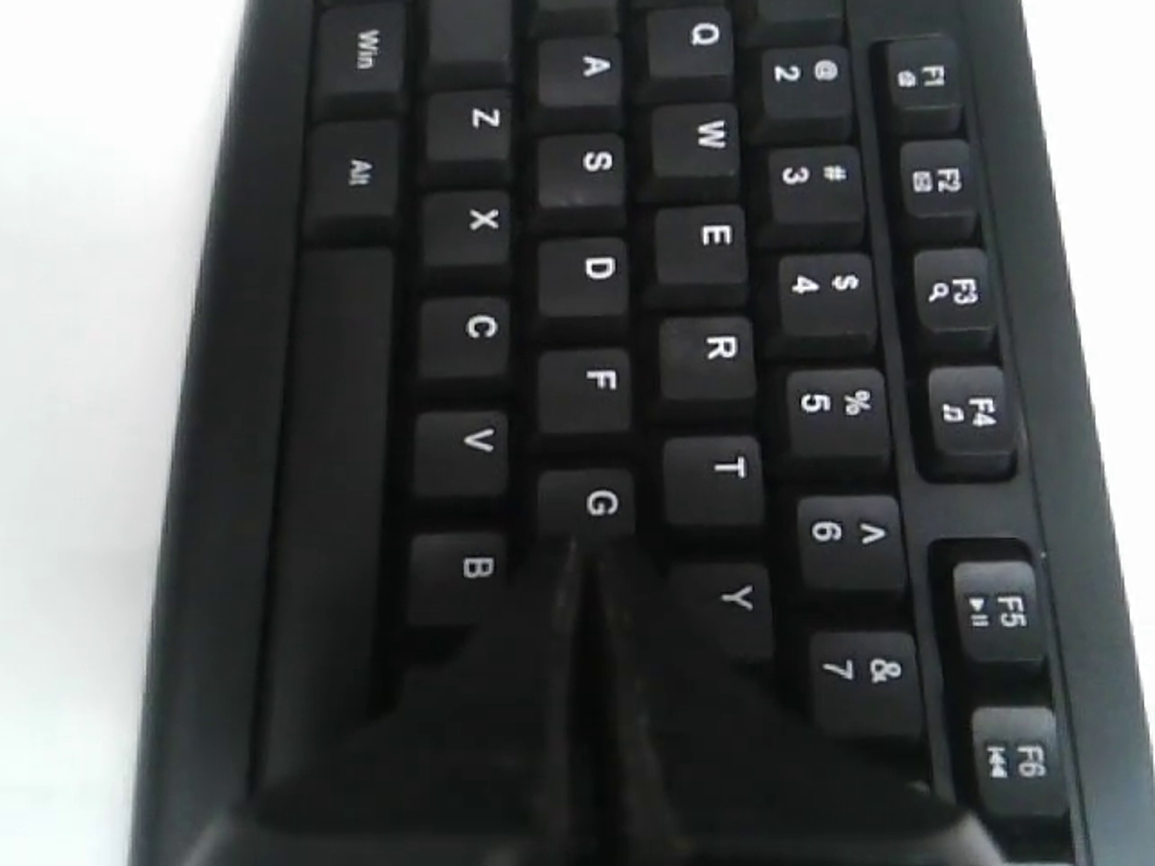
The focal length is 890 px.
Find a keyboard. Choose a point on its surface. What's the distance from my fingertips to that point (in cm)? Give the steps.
Where the fingertips would meet: at (587, 645), depth ~ 12.0 cm
Keyboard: at (688, 278), depth ~ 14.0 cm
Ahead = object depth - fingertip depth = 14.0 - 12.0 = 2.0 cm
Right of the fingertips ~ 1.6 cm
Down from the fingertips ~ -5.2 cm
Distance = sqrt(ahead**2 + right**2 + down**2) = sqrt(2.0**2 + 1.6**2 + (-5.2)**2) = 5.8 cm
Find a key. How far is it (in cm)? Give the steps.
Pixel: (354, 157)
Edge pixels: (307, 182), (397, 182)
Apparent span = 397 - 307 = 90 px
Real span ~ 1.6 cm
Distance from the camera = focal length * real span / apparent span = 890 * 1.6 / 90 = 15.8 cm
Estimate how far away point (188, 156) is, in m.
0.17
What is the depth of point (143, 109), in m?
0.18
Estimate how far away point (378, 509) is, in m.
0.13
